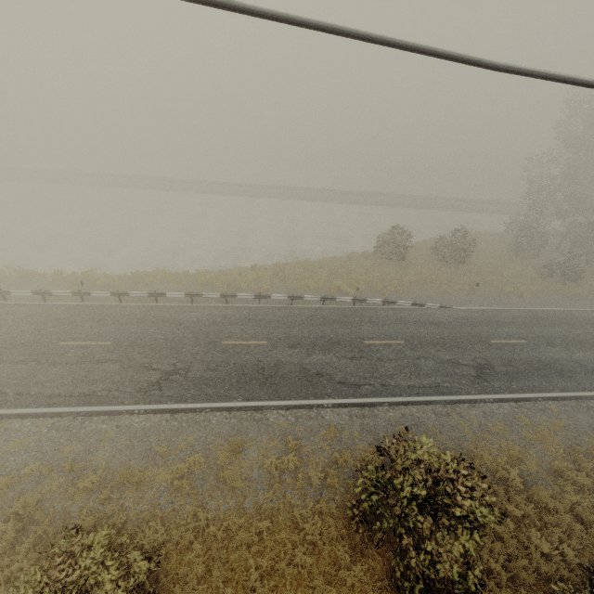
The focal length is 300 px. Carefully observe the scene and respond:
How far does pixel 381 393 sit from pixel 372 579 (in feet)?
20.6

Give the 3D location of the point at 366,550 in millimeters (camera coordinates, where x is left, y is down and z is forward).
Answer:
(-1910, 7011, 8203)

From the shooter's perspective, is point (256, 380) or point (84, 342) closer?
point (256, 380)

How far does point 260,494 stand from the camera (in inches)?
371

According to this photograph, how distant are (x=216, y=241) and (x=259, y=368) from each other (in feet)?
58.5

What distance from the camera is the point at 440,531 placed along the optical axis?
6.89m

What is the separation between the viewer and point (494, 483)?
1034cm

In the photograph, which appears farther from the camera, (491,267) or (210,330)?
(491,267)

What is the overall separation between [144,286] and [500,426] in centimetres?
2053

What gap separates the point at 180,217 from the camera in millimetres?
33812

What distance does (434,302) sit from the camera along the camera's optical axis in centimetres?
2062

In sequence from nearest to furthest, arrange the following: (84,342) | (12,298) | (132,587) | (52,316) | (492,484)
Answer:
(132,587), (492,484), (84,342), (52,316), (12,298)

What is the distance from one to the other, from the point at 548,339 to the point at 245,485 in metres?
18.6

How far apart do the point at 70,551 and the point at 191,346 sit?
27.8 ft

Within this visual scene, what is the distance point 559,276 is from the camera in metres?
25.2

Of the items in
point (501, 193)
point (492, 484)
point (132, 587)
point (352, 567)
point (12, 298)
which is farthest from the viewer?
point (501, 193)

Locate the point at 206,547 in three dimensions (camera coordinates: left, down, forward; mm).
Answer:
(2530, 6994, 8305)

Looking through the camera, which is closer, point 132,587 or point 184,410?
point 132,587

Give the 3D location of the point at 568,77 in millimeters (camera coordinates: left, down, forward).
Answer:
(-2764, -2235, 3023)
